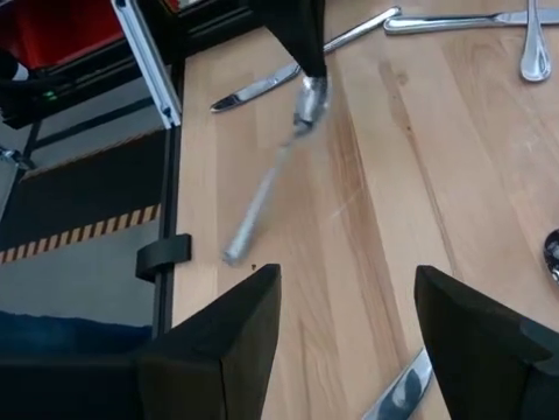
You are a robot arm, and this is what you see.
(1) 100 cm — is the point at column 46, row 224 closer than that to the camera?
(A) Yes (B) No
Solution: (B)
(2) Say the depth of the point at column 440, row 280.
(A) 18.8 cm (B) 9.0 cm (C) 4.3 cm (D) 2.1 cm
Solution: (B)
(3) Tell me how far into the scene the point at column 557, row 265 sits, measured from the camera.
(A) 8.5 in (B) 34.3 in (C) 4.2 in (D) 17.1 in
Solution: (A)
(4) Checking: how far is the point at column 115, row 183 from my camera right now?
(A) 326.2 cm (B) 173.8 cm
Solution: (B)
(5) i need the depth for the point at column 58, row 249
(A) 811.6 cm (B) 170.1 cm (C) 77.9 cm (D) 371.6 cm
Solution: (B)
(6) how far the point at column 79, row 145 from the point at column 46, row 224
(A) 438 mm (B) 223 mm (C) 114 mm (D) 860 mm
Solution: (A)
